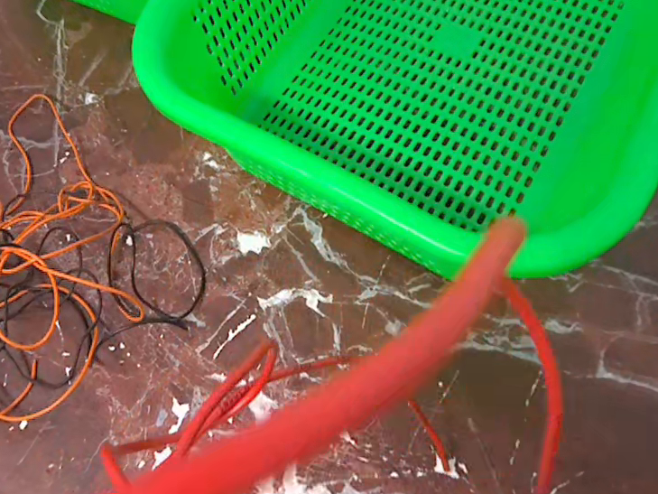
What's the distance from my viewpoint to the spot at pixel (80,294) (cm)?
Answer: Around 35.9 centimetres.
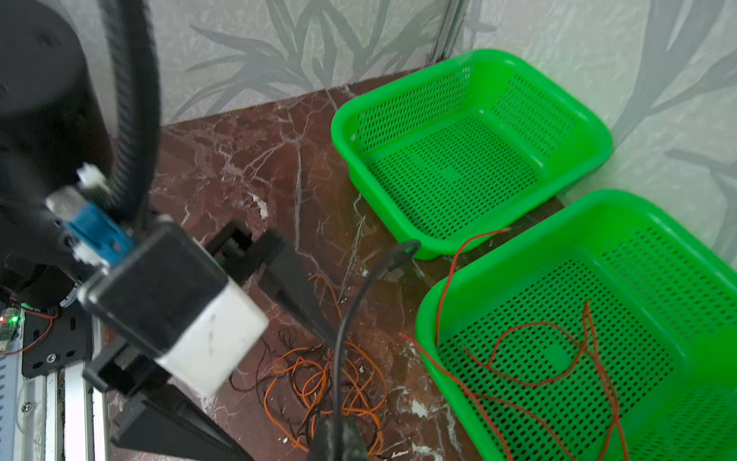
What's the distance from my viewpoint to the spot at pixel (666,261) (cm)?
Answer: Around 45.4 centimetres.
